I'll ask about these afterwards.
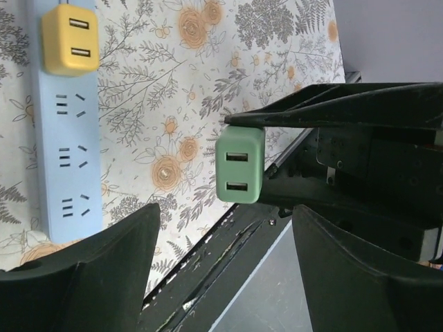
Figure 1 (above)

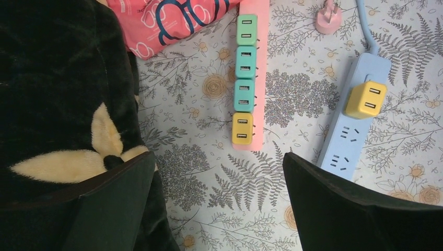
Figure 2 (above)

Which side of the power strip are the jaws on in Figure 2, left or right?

left

